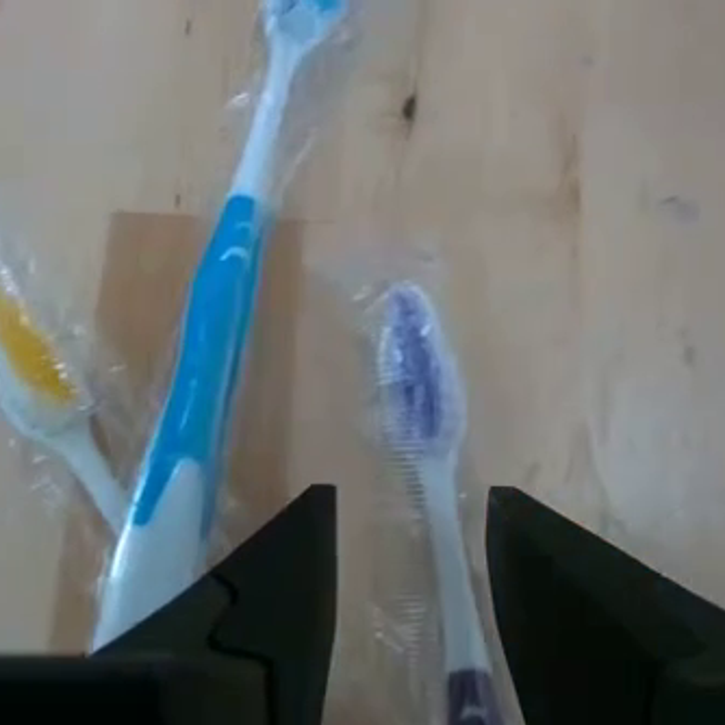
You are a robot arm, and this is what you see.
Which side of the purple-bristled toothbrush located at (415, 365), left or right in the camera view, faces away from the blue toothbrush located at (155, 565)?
Right.

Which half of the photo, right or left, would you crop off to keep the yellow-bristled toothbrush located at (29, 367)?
Right.

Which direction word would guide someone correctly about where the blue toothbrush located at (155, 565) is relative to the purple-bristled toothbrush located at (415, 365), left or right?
Left.

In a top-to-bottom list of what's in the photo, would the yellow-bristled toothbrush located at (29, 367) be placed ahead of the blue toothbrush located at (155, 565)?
Yes.

